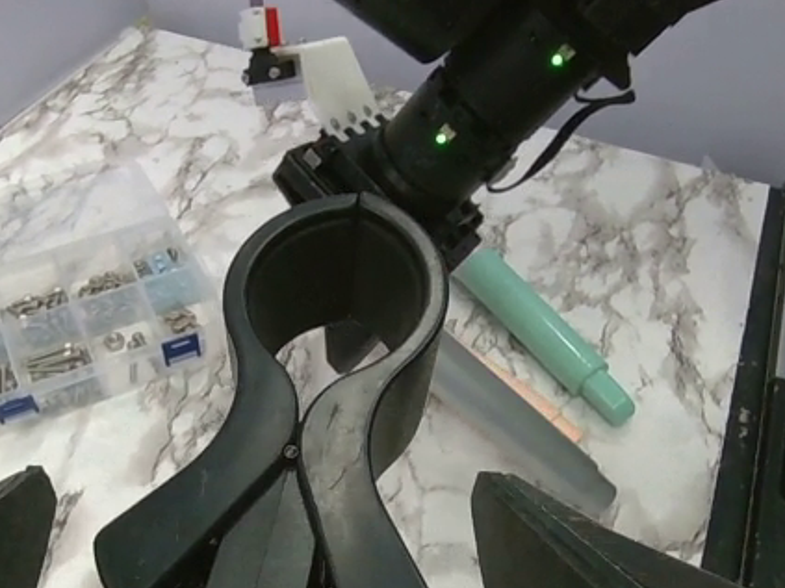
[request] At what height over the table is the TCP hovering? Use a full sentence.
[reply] To bring its tips level with the table, the hand must descend 28.9 centimetres.
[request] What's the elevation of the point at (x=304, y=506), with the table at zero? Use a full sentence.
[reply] The point at (x=304, y=506) is 31.6 centimetres above the table.
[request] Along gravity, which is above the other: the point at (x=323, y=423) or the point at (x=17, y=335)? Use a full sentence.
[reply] Of the point at (x=323, y=423) and the point at (x=17, y=335), the point at (x=323, y=423) is higher.
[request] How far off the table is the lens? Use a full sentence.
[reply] The camera is 42.0 centimetres above the table.
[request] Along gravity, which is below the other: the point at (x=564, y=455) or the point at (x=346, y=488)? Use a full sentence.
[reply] Of the point at (x=564, y=455) and the point at (x=346, y=488), the point at (x=564, y=455) is lower.
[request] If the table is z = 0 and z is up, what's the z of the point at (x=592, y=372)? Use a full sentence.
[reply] The point at (x=592, y=372) is 2.6 centimetres above the table.
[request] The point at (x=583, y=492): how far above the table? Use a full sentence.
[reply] Relative to the table, the height of the point at (x=583, y=492) is 2.0 centimetres.
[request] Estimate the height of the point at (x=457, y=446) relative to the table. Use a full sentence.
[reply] Relative to the table, the height of the point at (x=457, y=446) is 0.0 centimetres.
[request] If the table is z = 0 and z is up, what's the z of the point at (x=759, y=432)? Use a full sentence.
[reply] Relative to the table, the height of the point at (x=759, y=432) is 0.0 centimetres.
